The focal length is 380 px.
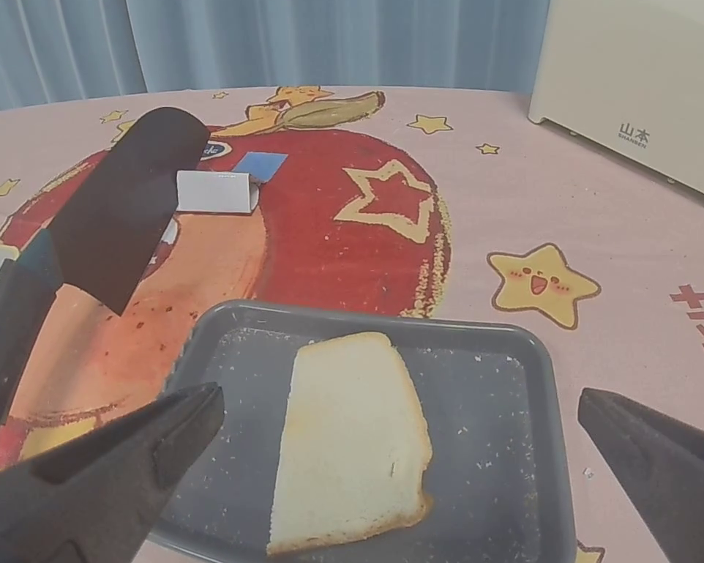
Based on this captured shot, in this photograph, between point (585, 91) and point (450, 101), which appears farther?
point (450, 101)

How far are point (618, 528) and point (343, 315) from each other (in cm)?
14.1

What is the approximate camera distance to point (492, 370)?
0.158m

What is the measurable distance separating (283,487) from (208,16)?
0.999 meters

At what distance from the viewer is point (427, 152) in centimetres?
28.9

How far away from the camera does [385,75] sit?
824mm

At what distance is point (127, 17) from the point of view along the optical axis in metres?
0.786

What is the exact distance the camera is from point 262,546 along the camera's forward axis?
121 millimetres

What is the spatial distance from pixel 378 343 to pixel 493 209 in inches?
5.15

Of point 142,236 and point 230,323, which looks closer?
point 230,323

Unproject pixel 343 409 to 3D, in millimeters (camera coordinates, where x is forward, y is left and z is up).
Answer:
(142, 4, -48)

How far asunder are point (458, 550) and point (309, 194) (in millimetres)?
219

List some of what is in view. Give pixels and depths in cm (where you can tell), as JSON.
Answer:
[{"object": "cream toaster", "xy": [672, 76], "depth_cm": 18.5}, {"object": "dark grey plate", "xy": [504, 470], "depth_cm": 13.0}, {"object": "knife", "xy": [17, 311]}, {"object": "small white block", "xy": [214, 194], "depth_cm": 24.2}]

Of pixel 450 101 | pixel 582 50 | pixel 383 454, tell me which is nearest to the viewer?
pixel 383 454

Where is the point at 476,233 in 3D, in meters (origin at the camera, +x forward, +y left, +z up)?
(0.220, -0.075, 0.027)

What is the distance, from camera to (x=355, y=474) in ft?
0.413

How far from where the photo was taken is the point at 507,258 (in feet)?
0.671

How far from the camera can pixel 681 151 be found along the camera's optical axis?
0.209 meters
